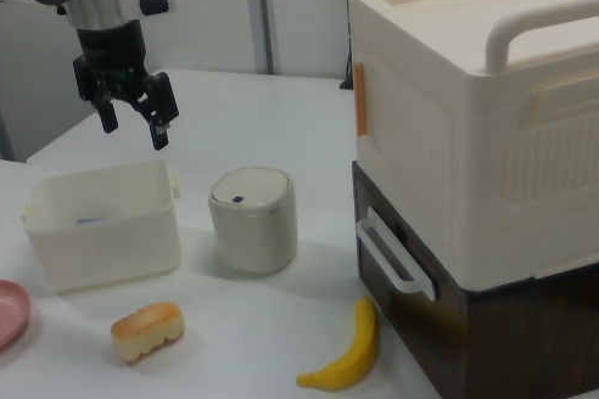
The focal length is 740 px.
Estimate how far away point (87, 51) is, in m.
0.871
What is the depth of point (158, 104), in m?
0.885
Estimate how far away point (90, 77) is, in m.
0.957
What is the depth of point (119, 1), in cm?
82.2
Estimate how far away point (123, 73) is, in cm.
89.4
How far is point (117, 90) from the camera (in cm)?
90.7
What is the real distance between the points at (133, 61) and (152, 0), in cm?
7.8
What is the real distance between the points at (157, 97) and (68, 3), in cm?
14.4
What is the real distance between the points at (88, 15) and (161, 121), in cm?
14.9
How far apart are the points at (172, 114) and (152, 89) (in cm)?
4.4
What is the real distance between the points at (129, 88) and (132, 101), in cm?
1.6
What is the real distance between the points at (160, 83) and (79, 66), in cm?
12.8
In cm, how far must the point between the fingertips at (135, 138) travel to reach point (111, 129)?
4.3
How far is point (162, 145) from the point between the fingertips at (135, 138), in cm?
5.6
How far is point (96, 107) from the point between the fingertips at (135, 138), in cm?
6.4
